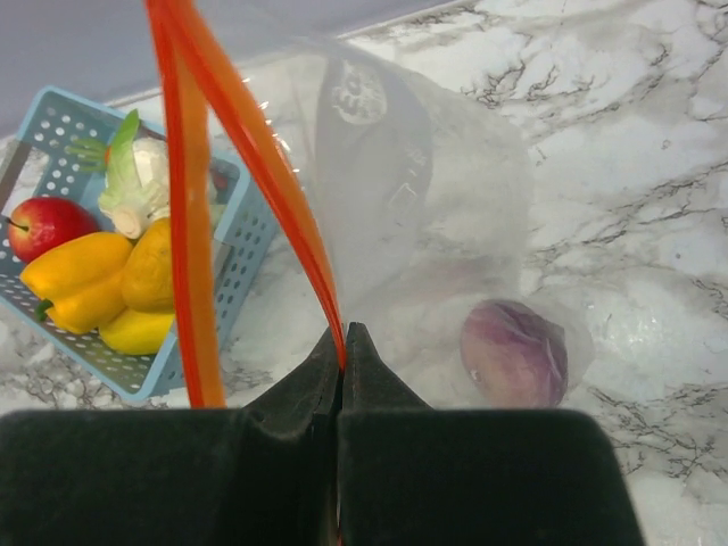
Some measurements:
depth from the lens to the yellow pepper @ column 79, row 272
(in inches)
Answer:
13.6 in
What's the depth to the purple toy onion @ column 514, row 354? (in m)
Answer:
0.269 m
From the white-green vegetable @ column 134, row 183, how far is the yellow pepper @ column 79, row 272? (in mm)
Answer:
85 mm
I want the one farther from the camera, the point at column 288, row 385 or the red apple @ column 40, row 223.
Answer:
The red apple @ column 40, row 223
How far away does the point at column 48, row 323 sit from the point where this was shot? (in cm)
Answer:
40.4 cm
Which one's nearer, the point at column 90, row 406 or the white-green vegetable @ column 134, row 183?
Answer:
The white-green vegetable @ column 134, row 183
